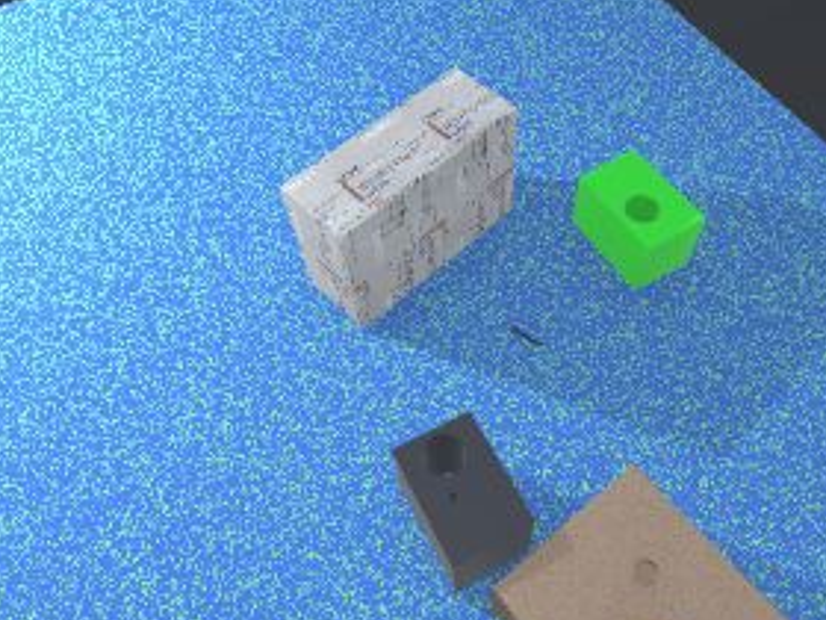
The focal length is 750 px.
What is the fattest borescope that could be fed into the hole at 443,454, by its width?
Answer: 3.1 centimetres
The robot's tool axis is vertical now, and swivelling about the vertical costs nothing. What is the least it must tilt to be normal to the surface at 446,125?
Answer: 0°
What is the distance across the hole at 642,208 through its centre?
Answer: 3.1 centimetres
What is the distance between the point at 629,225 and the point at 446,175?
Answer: 16.1 centimetres
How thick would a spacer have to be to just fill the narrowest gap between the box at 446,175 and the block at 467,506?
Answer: 14.3 centimetres
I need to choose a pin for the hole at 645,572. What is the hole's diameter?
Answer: 1.7 centimetres
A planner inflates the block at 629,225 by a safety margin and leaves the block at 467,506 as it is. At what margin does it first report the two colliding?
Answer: 21.2 centimetres
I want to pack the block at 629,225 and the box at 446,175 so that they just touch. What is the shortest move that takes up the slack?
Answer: 5.9 centimetres
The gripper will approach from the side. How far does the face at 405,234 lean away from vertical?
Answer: 0°
